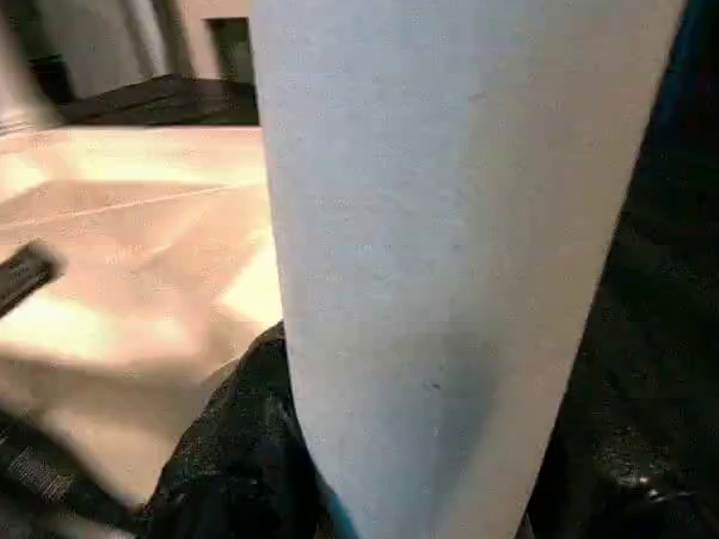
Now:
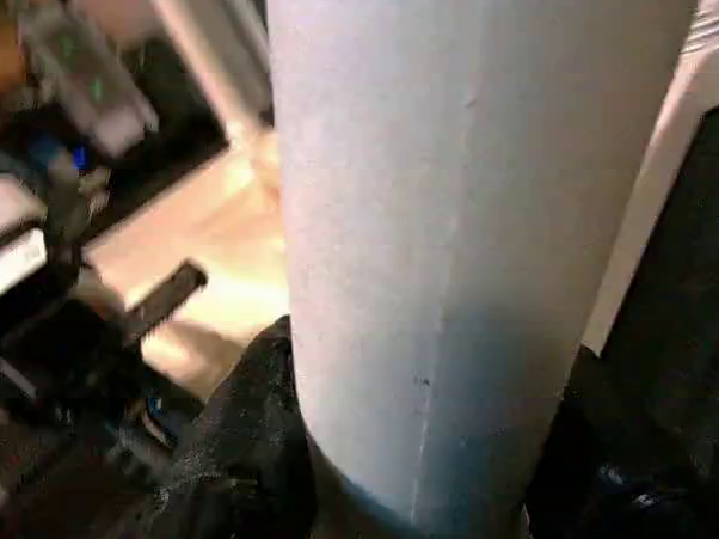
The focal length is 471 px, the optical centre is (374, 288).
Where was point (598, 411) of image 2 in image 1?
on the gripper
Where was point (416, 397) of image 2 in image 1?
moved
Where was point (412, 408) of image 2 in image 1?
moved
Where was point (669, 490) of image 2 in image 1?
on the gripper
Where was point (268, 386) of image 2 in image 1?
on the gripper
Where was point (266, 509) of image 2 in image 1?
on the gripper
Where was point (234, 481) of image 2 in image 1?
on the gripper
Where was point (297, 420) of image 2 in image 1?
on the gripper
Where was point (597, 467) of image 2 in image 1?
on the gripper
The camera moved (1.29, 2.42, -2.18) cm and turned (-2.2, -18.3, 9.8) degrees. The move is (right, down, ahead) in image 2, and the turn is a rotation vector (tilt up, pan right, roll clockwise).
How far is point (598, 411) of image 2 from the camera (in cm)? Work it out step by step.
In image 1: it moves with the camera, so can't triangulate
Depth by eye ≈ 7.2 cm
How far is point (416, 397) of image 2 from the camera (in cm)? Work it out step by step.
In image 1: it moved, so can't triangulate
Depth by eye ≈ 5.6 cm
